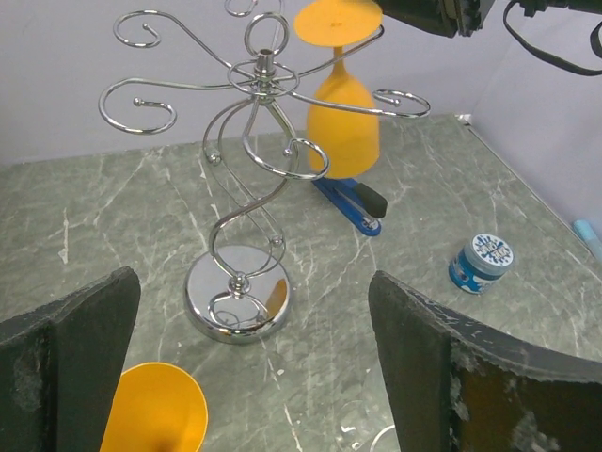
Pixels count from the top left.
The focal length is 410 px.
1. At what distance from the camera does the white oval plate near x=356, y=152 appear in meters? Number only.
not in view
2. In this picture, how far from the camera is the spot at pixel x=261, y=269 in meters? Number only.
0.554
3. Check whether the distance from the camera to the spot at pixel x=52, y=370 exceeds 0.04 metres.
yes
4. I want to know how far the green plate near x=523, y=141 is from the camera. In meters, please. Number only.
can't see any green plate
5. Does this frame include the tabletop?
yes
